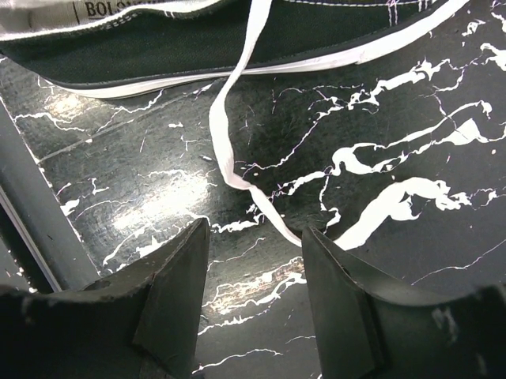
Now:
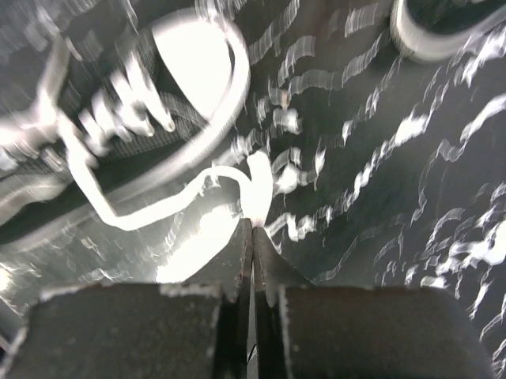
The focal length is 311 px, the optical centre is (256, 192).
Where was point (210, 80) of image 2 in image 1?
out of view
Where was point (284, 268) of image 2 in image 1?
on the gripper
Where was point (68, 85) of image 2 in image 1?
out of view
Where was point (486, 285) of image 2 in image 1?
out of view
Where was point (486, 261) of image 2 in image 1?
out of view
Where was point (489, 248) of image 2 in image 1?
out of view
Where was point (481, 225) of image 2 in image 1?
out of view
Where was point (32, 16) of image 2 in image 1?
out of view
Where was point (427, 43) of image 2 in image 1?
out of view
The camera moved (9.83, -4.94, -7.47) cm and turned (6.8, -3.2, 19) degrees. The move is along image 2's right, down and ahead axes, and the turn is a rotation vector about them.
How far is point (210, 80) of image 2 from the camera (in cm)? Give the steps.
In image 1: out of view, so can't triangulate
Depth ≈ 22.4 cm
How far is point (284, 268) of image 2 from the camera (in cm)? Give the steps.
In image 1: it moves with the camera, so can't triangulate
Depth ≈ 9.1 cm
